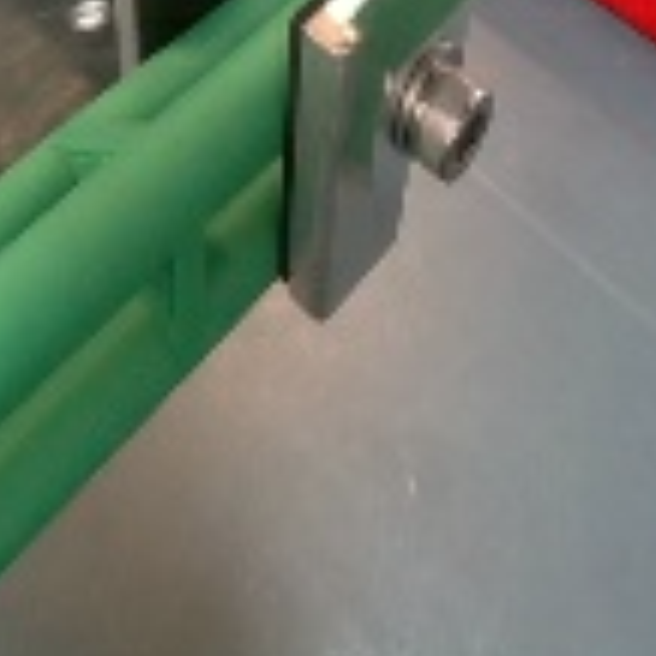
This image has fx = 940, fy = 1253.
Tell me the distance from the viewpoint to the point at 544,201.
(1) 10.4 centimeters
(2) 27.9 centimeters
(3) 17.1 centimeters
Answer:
2
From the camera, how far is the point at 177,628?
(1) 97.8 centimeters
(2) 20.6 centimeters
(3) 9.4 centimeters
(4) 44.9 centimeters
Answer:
2
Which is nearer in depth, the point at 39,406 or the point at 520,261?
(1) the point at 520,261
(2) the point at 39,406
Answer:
2
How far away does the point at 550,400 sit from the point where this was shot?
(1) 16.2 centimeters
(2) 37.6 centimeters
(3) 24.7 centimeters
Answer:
3
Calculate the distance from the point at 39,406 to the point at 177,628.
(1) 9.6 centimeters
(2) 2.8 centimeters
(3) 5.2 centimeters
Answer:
1
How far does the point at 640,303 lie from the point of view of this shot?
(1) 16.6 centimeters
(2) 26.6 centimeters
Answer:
2
